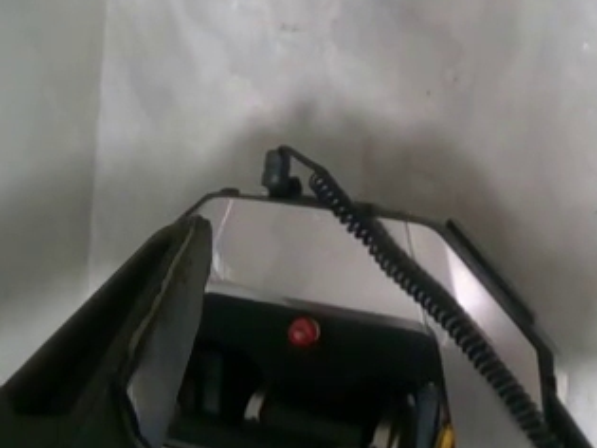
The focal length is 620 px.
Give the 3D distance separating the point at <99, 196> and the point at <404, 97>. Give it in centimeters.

They're about 49.1 centimeters apart.

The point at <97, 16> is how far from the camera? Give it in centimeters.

Its depth is about 94.7 centimeters.

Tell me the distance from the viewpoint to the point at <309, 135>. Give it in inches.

Roughly 32.6 inches from the viewpoint.

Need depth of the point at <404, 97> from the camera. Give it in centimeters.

Depth: 76.8 centimeters.

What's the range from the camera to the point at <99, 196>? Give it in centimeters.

Estimated at 98.8 centimeters.

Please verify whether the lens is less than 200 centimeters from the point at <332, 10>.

Yes

